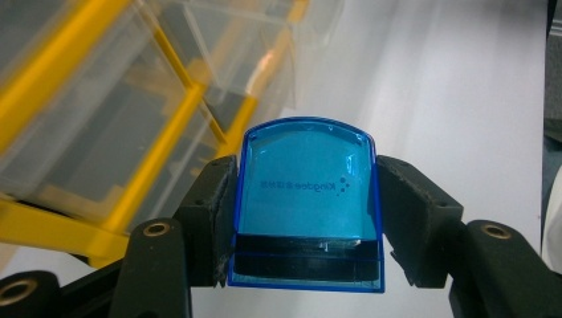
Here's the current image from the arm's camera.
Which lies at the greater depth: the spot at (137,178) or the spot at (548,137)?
the spot at (548,137)
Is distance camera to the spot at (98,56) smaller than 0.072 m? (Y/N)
N
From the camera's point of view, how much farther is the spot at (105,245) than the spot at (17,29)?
0.061 m
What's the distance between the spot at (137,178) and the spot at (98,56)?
0.087 m
